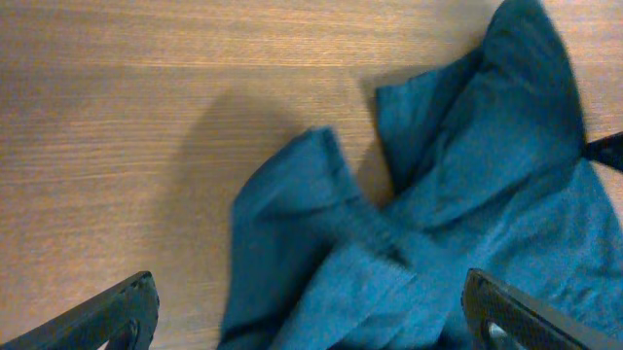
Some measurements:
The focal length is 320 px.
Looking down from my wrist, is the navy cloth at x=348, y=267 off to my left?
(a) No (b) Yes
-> a
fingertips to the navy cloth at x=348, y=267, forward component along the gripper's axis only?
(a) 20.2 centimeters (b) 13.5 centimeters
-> b
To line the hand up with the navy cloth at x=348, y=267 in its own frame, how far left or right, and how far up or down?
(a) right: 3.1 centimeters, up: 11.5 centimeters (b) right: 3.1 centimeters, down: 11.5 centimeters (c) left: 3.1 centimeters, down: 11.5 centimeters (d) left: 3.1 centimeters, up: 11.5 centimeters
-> b
